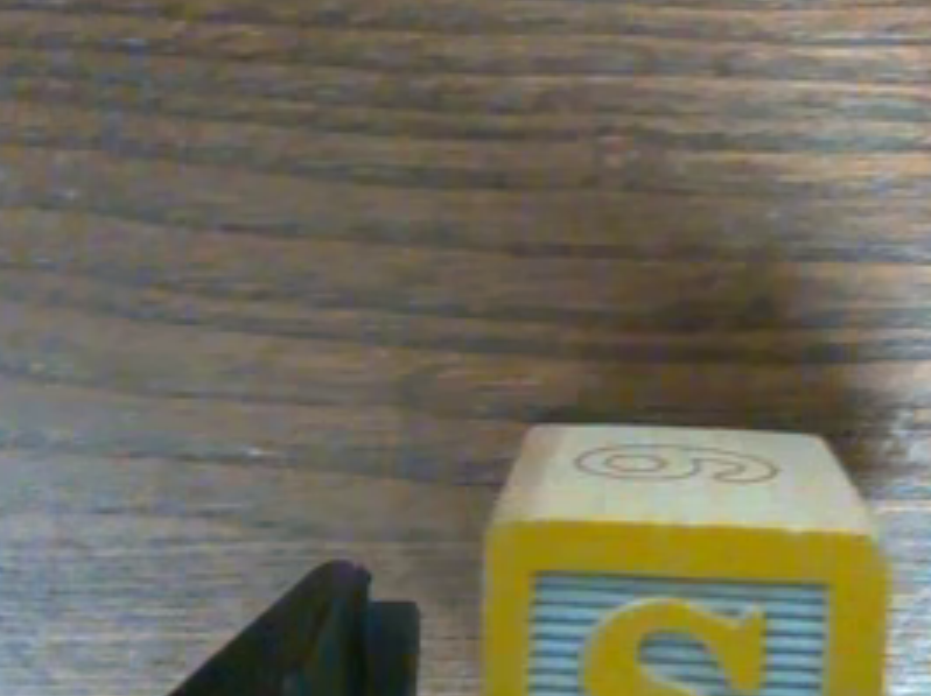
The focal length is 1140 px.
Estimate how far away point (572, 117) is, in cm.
11.6
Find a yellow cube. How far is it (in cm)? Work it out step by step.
Position in the image: (684, 554)
Edge pixels: (484, 638), (883, 638)
Apparent size = 883 - 484 = 399 px
Actual size ≈ 3.0 cm
Depth = focal length · actual size / apparent size = 1140 · 3.0 / 399 = 8.6 cm
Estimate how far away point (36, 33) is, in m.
0.116
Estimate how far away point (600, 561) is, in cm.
8.5
